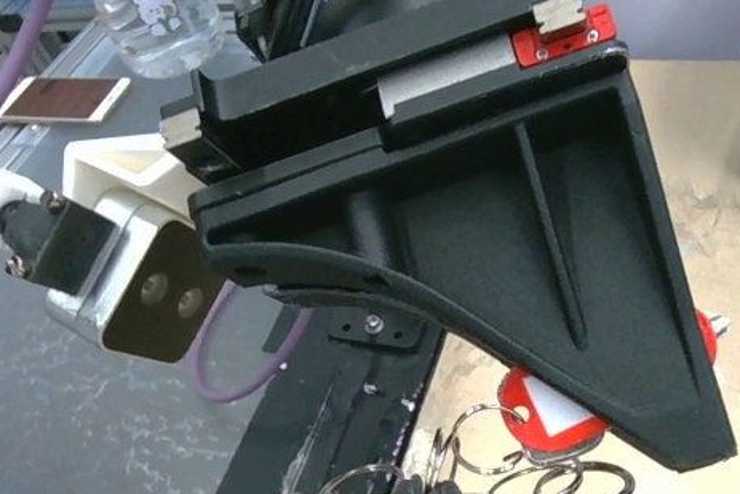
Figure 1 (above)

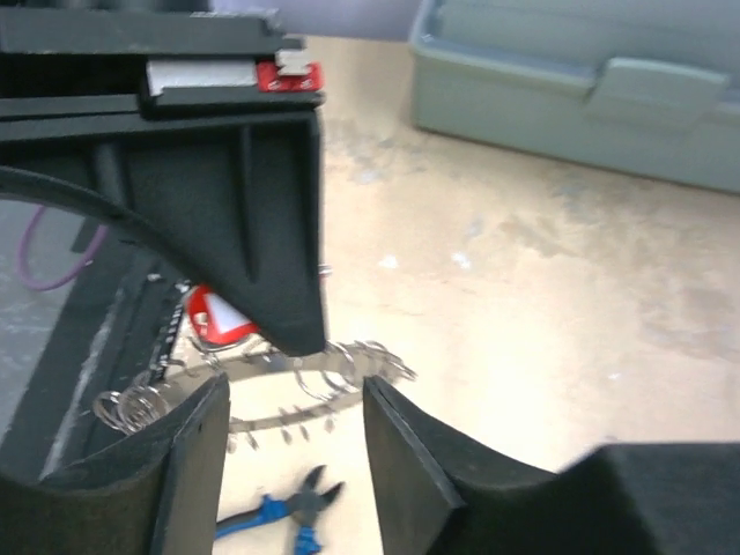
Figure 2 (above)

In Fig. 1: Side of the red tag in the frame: right.
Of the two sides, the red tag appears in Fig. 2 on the left.
